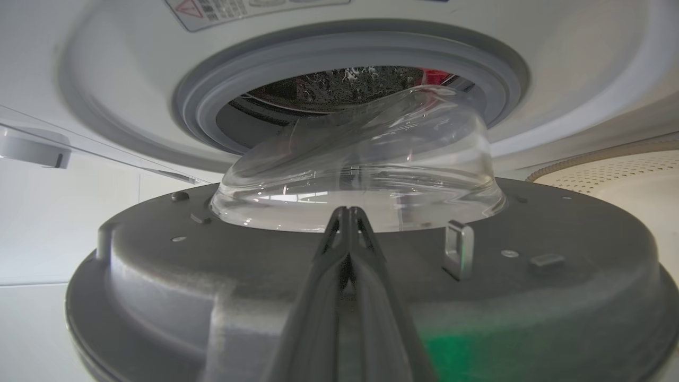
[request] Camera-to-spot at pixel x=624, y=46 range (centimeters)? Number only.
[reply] 11.4
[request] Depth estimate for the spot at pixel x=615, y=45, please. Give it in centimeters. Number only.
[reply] 11.4
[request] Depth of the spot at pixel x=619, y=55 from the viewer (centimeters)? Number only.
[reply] 12.0
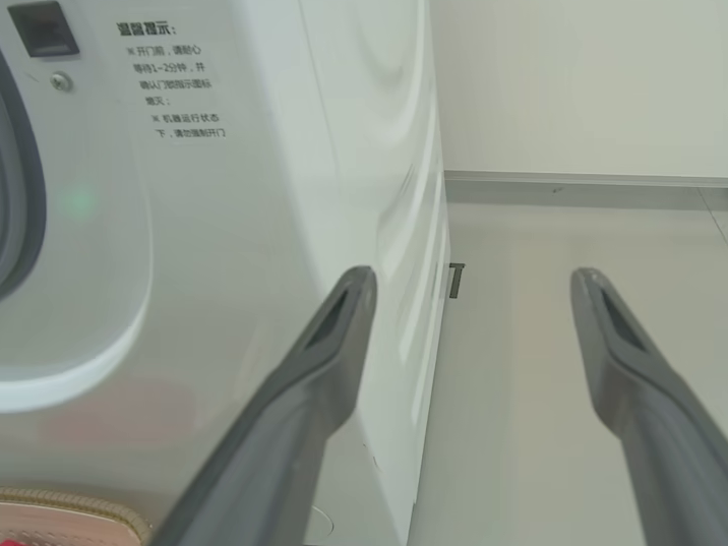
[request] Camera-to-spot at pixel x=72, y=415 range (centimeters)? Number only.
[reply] 37.3
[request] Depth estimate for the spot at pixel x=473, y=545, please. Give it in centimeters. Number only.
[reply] 46.0
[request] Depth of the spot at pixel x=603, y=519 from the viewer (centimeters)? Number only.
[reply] 44.9
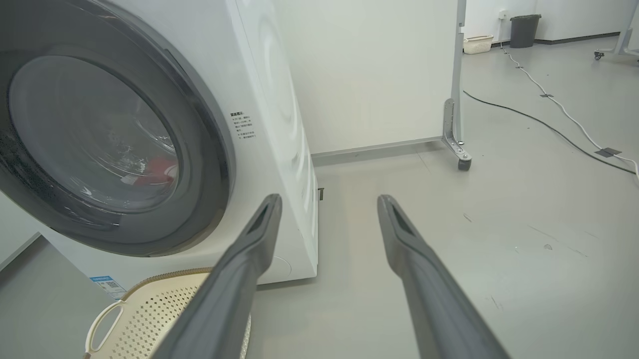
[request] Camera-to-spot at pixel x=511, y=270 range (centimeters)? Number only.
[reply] 56.8
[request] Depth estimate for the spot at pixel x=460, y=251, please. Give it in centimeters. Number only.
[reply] 63.9
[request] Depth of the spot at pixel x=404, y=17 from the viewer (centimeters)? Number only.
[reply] 76.2
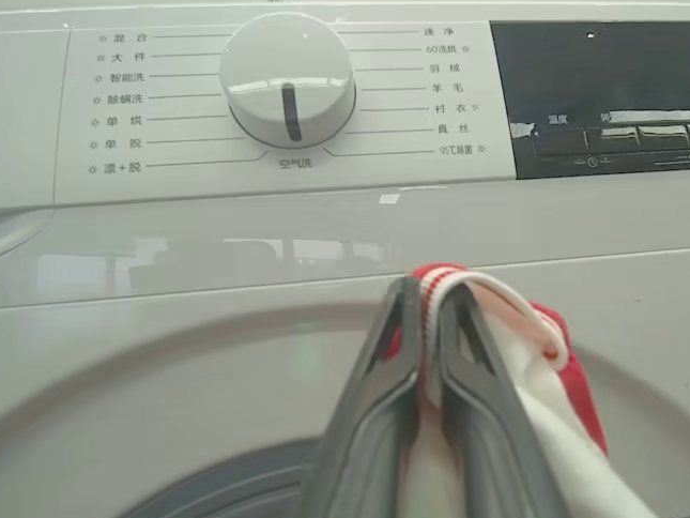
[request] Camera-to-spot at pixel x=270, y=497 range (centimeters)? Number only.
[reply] 22.4
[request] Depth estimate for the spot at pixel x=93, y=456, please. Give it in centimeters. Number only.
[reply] 22.6
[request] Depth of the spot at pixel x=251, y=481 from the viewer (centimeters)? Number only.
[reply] 22.4
